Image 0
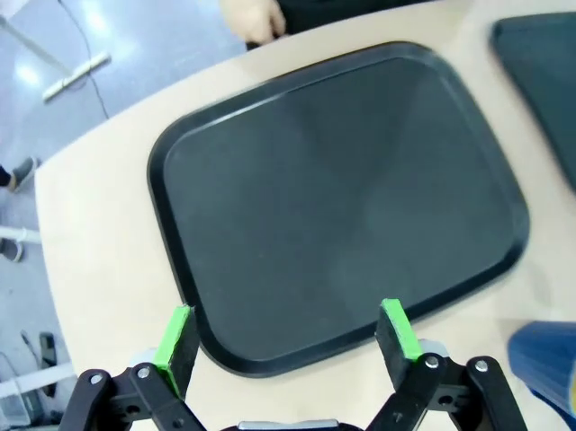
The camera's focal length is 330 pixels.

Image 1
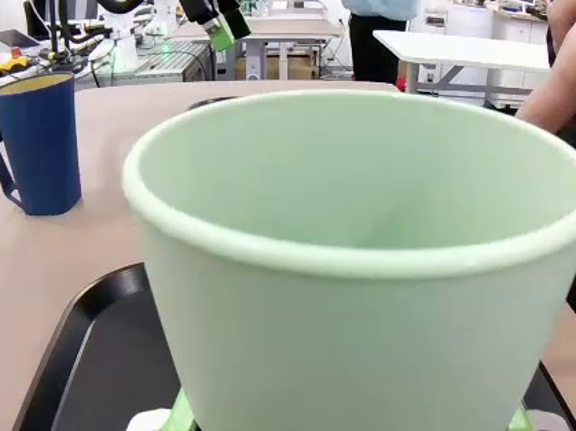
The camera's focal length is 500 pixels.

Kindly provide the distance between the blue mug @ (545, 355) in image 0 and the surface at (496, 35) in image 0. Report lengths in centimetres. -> 36.7 centimeters
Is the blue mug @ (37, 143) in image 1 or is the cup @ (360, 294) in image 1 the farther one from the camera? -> The blue mug
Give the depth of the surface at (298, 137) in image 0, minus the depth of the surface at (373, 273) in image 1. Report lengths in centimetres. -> 25.9 centimeters
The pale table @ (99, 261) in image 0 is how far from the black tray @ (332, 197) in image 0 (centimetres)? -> 25.7 centimeters
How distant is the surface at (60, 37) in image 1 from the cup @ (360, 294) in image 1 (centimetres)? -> 254.5 centimeters
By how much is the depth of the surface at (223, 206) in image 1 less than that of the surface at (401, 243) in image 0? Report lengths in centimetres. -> 17.2 centimeters
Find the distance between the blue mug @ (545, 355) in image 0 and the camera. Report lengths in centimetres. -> 18.8 centimeters
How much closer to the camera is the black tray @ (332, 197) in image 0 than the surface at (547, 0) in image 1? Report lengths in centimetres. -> 318.8 centimeters
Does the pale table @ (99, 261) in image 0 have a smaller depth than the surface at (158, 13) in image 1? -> Yes
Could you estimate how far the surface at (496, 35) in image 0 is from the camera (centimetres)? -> 30.2 centimeters
